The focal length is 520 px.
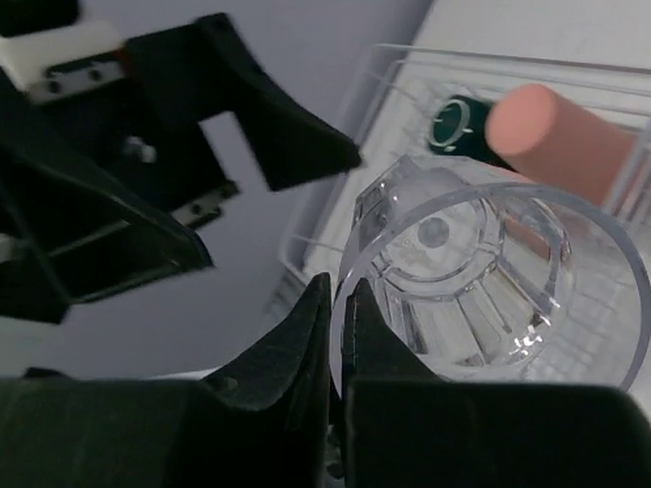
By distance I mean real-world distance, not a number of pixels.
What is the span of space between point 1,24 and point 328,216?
599mm

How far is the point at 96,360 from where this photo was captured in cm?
81.5

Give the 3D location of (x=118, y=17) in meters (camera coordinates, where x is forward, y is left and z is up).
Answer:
(0.644, 0.258, 0.283)

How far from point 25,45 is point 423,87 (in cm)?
55.4

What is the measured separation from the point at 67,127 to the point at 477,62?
53.0cm

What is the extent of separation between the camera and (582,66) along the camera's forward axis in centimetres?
50.6

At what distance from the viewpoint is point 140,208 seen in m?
0.187

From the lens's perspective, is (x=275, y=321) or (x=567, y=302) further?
(x=275, y=321)

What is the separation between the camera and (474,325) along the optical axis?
0.202m

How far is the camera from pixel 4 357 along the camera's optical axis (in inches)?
15.21

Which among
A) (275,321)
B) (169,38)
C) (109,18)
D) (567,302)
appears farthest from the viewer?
(275,321)

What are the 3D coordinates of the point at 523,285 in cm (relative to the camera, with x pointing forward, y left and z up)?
(19.8, -7.8, -1.6)

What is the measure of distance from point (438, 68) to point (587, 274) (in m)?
0.573

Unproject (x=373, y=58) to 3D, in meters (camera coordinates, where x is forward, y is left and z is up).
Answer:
(0.822, -0.079, 0.303)

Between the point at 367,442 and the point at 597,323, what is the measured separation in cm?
17.5

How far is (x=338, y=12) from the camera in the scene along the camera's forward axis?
768 mm

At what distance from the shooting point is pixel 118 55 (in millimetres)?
254

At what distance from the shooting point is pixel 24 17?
24.0cm

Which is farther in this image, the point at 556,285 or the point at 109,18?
the point at 109,18

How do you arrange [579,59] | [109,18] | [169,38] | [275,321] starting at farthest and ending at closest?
[275,321], [109,18], [579,59], [169,38]

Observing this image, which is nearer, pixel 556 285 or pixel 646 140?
pixel 556 285

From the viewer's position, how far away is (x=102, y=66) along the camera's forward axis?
250mm

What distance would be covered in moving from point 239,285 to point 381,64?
0.433 m
